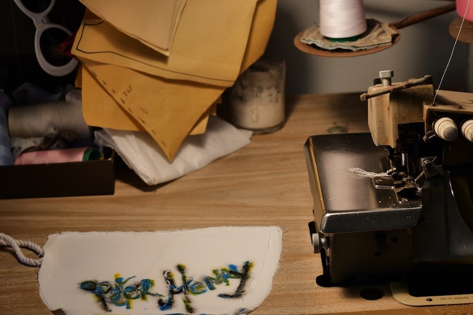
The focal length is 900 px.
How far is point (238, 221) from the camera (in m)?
1.306
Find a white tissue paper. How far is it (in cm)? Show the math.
Pixel: (185, 156)
Opposite edges: (97, 143), (249, 142)
Span in the image = √((249 − 97)² + (143 − 142)²) = 152 px
Physical span ≈ 23.8 cm
Depth = focal length × physical span / span in the image = 900 × 23.8 / 152 = 140.9 cm
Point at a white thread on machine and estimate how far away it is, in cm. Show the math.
Pixel: (367, 172)
Opposite edges: (348, 169), (388, 175)
Span in the image = √((388 − 348)² + (175 − 169)²) = 40 px
Physical span ≈ 5.2 cm
Depth = focal length × physical span / span in the image = 900 × 5.2 / 40 = 117.0 cm
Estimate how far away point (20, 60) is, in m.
1.520
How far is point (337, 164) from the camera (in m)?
1.188
